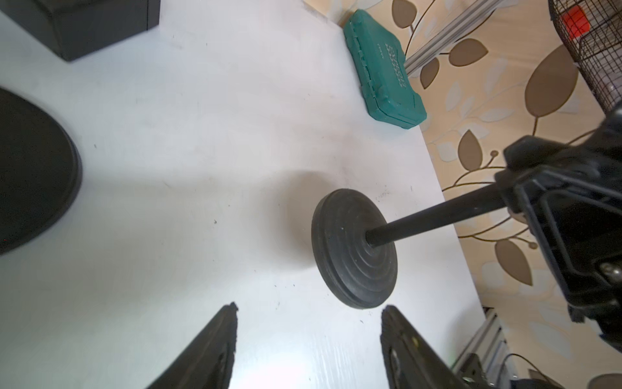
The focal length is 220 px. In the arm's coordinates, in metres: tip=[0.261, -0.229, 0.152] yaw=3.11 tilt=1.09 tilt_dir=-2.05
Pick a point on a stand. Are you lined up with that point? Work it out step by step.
Stand: pixel (346, 242)
Going straight down, the gripper lands at: (211, 312)
Offset right in the image ≈ 0.086 m
Offset up in the image ≈ 0.055 m
Image right, in the arm's axes = (cos(yaw), sin(yaw)) = (cos(3.11), sin(3.11)) = (-1.000, 0.032)
Image up, in the arm's axes = (-sin(yaw), cos(yaw)) = (-0.032, -1.000)
Move = offset right × image right + offset up × image up = 0.086 × (-1.000, 0.032) + 0.055 × (-0.032, -1.000) = (-0.088, -0.052) m
New position = tip + move = (0.261, -0.229) + (-0.088, -0.052) = (0.173, -0.281) m
Length of the move = √((-0.088)² + (-0.052)²) = 0.102 m
Lined up (within 0.02 m)? 0.102 ≥ 0.02, so no
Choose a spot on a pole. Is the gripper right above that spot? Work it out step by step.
Pole: pixel (437, 218)
Going straight down, the gripper lands at: (211, 312)
Offset right in the image ≈ 0.114 m
Offset up in the image ≈ 0.063 m
Image right, in the arm's axes = (cos(yaw), sin(yaw)) = (cos(3.11), sin(3.11)) = (-1.000, 0.032)
Image up, in the arm's axes = (-sin(yaw), cos(yaw)) = (-0.032, -1.000)
Move = offset right × image right + offset up × image up = 0.114 × (-1.000, 0.032) + 0.063 × (-0.032, -1.000) = (-0.116, -0.059) m
New position = tip + move = (0.261, -0.229) + (-0.116, -0.059) = (0.145, -0.288) m
Length of the move = √((-0.116)² + (-0.059)²) = 0.130 m
Lined up (within 0.02 m)? 0.130 ≥ 0.02, so no
